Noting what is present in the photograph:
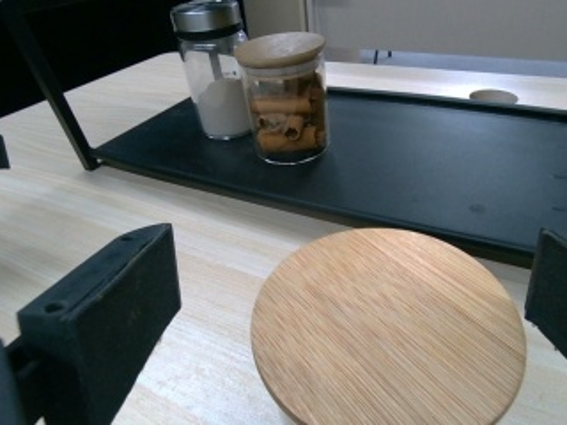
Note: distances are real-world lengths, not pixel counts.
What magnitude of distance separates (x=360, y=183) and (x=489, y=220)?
9.8cm

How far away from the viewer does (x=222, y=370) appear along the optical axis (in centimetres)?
19.3

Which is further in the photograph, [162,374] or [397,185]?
[397,185]

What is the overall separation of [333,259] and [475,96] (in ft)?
1.397

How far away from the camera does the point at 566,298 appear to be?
0.253 ft

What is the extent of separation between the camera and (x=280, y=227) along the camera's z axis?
28.3 cm

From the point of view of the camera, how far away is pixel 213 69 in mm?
341

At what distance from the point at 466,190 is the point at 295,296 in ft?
0.678

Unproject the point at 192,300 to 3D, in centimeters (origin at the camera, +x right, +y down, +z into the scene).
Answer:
(-5.3, 5.2, 23.3)

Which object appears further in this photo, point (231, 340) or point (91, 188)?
point (91, 188)

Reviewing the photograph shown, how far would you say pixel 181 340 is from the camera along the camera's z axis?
211 mm

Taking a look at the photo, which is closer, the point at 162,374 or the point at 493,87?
the point at 162,374

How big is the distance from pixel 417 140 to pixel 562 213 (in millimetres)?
136

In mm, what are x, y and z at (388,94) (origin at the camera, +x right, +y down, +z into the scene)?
(118, -131, 421)

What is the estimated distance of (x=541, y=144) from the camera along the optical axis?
1.038 ft

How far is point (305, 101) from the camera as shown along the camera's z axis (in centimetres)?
29.6

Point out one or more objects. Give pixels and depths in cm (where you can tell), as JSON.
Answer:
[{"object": "round wooden lid", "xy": [388, 326]}, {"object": "cinnamon-stick jar", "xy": [286, 98], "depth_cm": 29.3}]

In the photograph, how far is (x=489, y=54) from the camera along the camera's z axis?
1.622 metres
